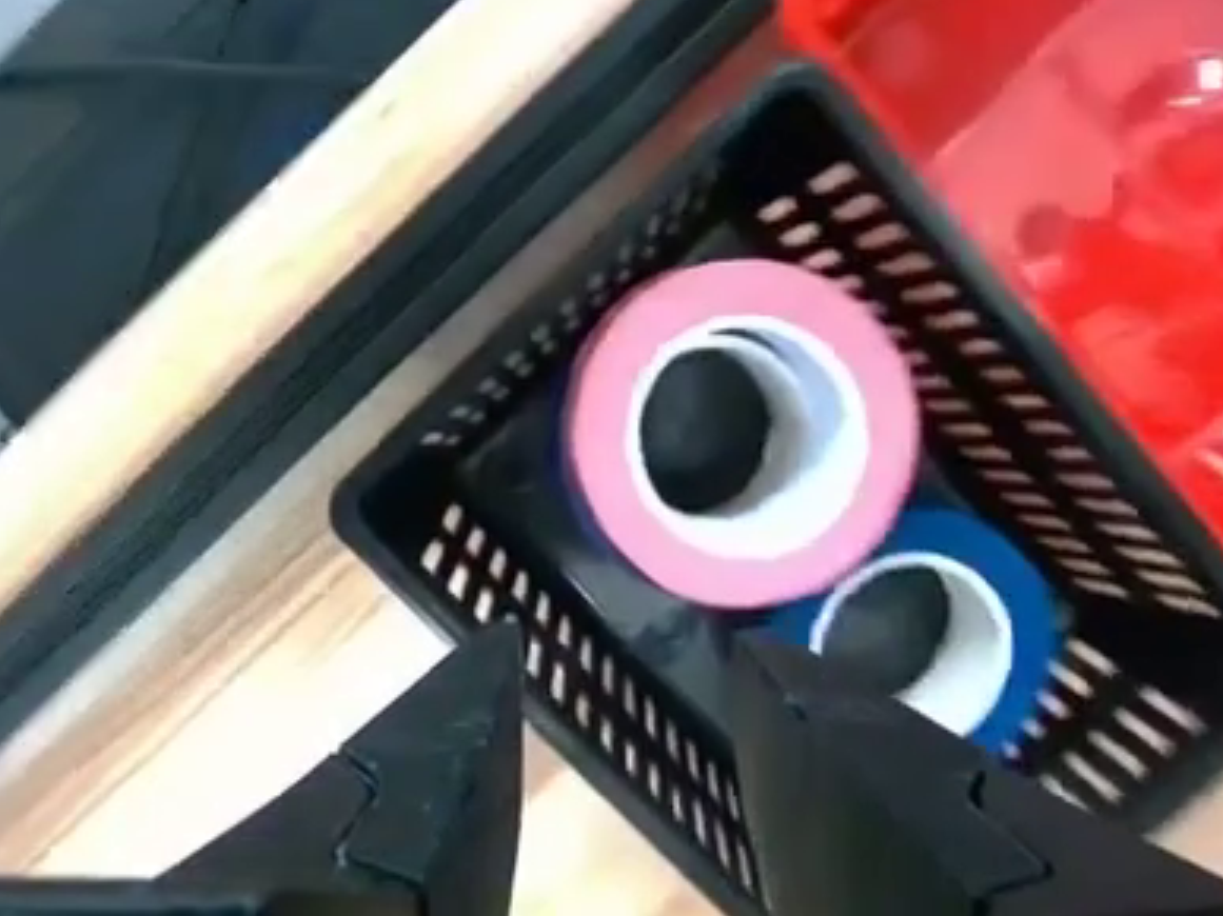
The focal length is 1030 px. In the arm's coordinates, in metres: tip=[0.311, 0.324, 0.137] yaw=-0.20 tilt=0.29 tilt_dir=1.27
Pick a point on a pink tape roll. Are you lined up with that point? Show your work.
Pink tape roll: pixel (753, 554)
Spot straight below the gripper: (569, 564)
Offset right in the image ~ 0.030 m
Offset up in the image ~ 0.007 m
Image right, in the arm's axes = (cos(yaw), sin(yaw)) = (cos(-0.20), sin(-0.20)) = (0.980, -0.199)
Image up, in the arm's axes = (-sin(yaw), cos(yaw)) = (0.199, 0.980)
Move = offset right * image right + offset up * image up = 0.030 * (0.980, -0.199) + 0.007 * (0.199, 0.980) = (0.031, 0.001) m
New position = tip + move = (0.311, 0.324) + (0.031, 0.001) = (0.342, 0.325) m
Length of the move = sqrt(0.031**2 + 0.001**2) = 0.031 m
Lined up (within 0.02 m)? 0.031 >= 0.02, so no
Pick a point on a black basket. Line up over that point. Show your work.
Black basket: pixel (1180, 674)
Spot straight below the gripper: (569, 564)
Offset right in the image ~ 0.125 m
Offset up in the image ~ -0.021 m
Image right, in the arm's axes = (cos(yaw), sin(yaw)) = (cos(-0.20), sin(-0.20)) = (0.980, -0.199)
Image up, in the arm's axes = (-sin(yaw), cos(yaw)) = (0.199, 0.980)
Move = offset right * image right + offset up * image up = 0.125 * (0.980, -0.199) + (-0.021) * (0.199, 0.980) = (0.118, -0.045) m
New position = tip + move = (0.311, 0.324) + (0.118, -0.045) = (0.429, 0.279) m
Length of the move = sqrt(0.118**2 + (-0.045)**2) = 0.126 m
Lined up already (within 0.02 m)? 0.126 >= 0.02, so no
